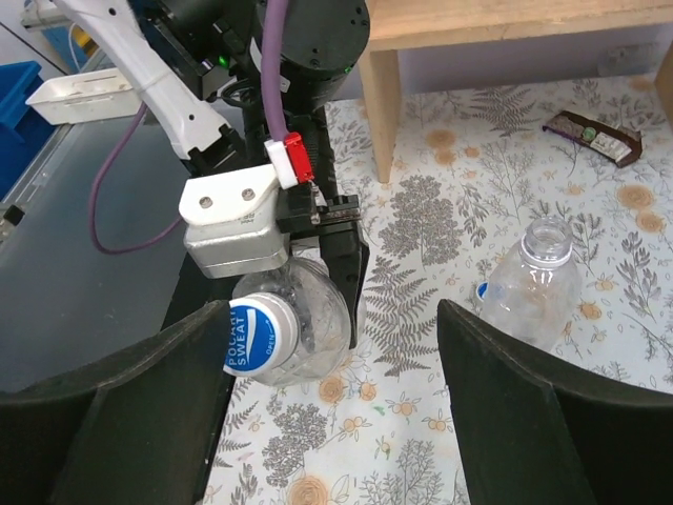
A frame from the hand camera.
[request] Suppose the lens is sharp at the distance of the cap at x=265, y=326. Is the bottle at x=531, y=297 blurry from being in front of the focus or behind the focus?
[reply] behind the focus
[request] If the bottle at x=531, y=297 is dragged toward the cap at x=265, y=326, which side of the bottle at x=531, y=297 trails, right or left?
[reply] right
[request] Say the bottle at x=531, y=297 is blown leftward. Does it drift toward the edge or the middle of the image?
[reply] the middle
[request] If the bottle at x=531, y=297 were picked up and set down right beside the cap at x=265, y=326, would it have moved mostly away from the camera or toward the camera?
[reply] toward the camera
